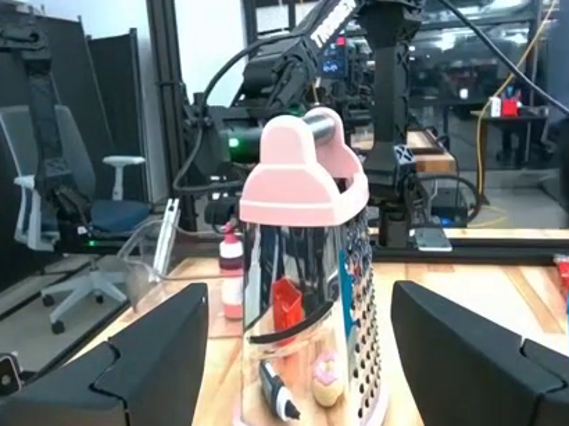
gripper cam: up or down to line up with the pink-iced donut?
A. up
B. down
Answer:
B.
Is the pink-iced donut found on the right side of the jaws from the camera's view?
A. No
B. Yes
Answer:
B.
What forward advance puts the fingertips level with the pink-iced donut?
A. 17.3 centimetres
B. 10.8 centimetres
C. 6.7 centimetres
Answer:
A.
